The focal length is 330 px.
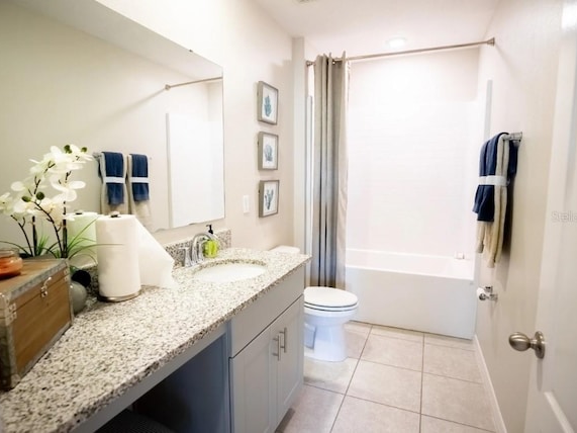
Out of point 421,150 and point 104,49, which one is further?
point 421,150

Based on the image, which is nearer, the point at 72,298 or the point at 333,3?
the point at 72,298

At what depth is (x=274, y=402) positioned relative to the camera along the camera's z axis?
1511 mm

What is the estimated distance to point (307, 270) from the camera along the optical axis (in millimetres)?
2891

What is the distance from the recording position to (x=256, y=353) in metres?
1.32

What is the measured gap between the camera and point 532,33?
1.49 m

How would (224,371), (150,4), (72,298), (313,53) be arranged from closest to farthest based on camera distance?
(72,298) → (224,371) → (150,4) → (313,53)

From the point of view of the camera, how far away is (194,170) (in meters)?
1.74

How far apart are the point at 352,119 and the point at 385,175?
2.31ft

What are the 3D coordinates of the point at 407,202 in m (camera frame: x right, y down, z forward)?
(1.24, -0.14, 3.44)

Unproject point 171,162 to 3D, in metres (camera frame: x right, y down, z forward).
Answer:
(-0.57, -0.26, 1.59)

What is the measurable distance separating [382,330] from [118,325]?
2.36 meters

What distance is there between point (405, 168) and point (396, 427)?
7.91 feet

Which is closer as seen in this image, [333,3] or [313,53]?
[333,3]

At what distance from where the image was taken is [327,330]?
7.70ft

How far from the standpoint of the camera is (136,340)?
871mm

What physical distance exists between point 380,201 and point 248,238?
184 centimetres

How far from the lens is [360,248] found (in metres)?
3.68

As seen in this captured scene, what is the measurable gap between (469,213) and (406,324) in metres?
1.23

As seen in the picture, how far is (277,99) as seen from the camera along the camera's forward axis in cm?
248

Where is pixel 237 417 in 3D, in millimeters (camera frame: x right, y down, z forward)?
(-186, 737, 1210)

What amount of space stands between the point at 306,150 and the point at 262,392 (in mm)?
1932

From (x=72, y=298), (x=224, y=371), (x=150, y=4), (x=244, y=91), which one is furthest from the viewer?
(x=244, y=91)
